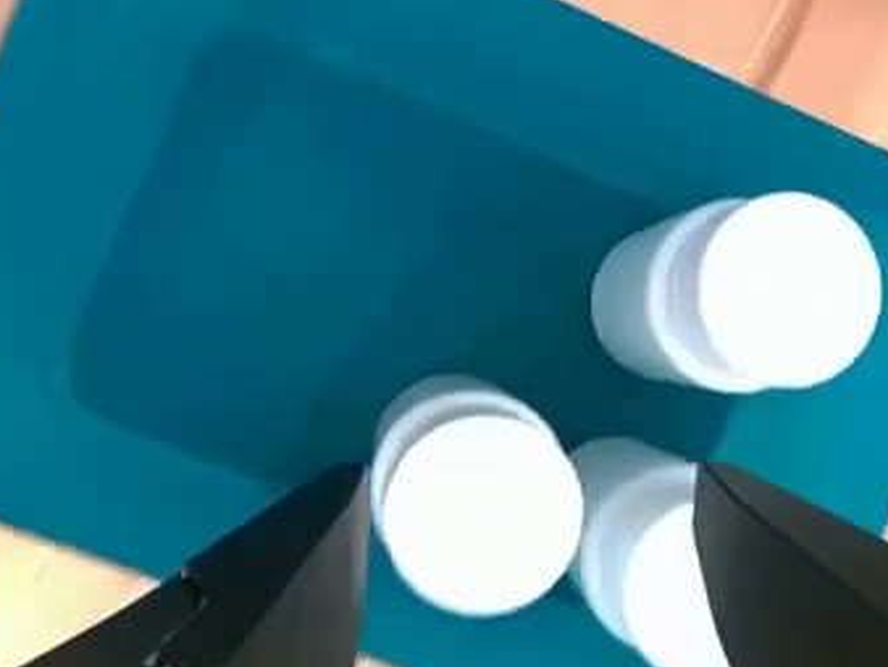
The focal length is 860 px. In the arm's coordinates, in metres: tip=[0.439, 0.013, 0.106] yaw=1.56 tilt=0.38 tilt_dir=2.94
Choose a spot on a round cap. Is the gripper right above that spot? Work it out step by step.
Round cap: at (479, 516)
Spot straight below the gripper: (511, 470)
Gap right in the image: about -0.005 m
Gap up in the image: about -0.008 m
Image right, in the arm's axes = (cos(yaw), sin(yaw)) = (cos(1.56), sin(1.56)) = (0.011, 1.000)
Image up, in the arm's axes = (-sin(yaw), cos(yaw)) = (-1.000, 0.011)
Move = gap right * image right + gap up * image up = -0.005 * (0.011, 1.000) + (-0.008) * (-1.000, 0.011) = (0.008, -0.005) m
Target = tip + move = (0.439, 0.013) + (0.008, -0.005) = (0.447, 0.008) m
Length of the move = sqrt(0.008^2 + (-0.005)^2) = 0.009 m
Lined up (within 0.02 m)? 0.009 < 0.02, so yes
